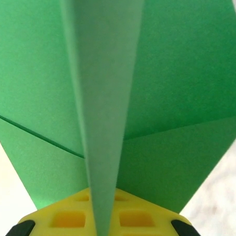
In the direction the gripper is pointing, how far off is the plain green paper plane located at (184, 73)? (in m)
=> 0.007 m
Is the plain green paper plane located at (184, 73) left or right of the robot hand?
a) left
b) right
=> b) right
